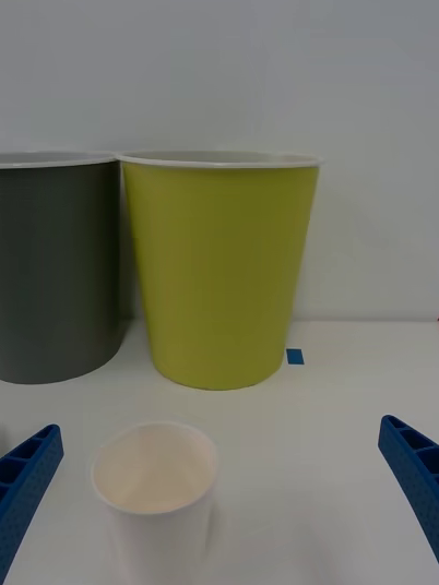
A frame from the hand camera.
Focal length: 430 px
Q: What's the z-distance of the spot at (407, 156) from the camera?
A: About 20.3in.
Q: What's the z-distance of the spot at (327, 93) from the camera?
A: About 19.2in.
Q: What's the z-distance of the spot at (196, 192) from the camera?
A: About 14.0in.
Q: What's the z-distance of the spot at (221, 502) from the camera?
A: About 12.3in.
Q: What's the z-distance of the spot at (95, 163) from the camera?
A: About 15.7in.
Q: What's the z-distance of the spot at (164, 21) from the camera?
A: About 18.5in.
